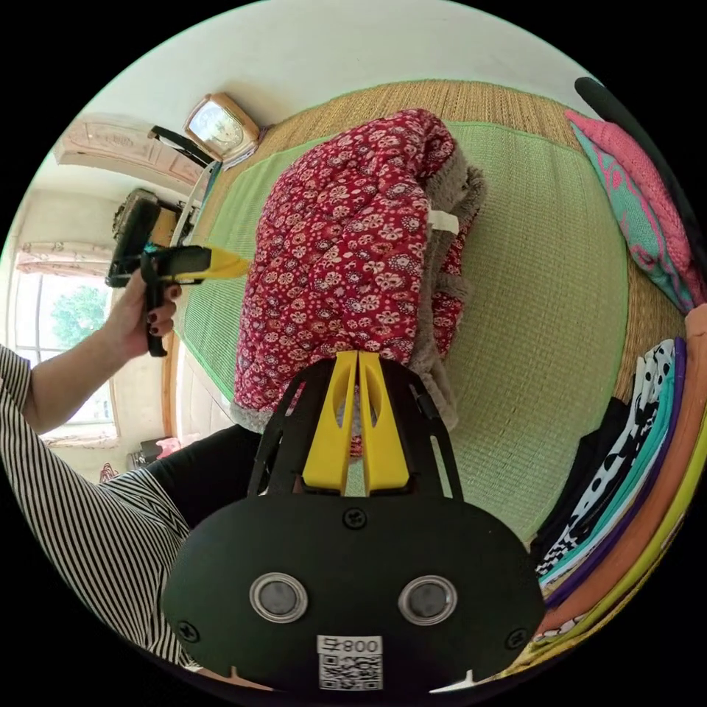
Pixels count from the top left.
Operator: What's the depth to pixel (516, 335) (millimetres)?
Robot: 183 millimetres
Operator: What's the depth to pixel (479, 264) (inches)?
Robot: 7.8 inches
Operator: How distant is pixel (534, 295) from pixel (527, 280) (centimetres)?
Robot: 1.8 centimetres
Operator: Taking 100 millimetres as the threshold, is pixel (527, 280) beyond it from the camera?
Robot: yes
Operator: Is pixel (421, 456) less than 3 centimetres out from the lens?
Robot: no
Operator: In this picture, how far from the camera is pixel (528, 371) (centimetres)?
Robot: 17.6 centimetres
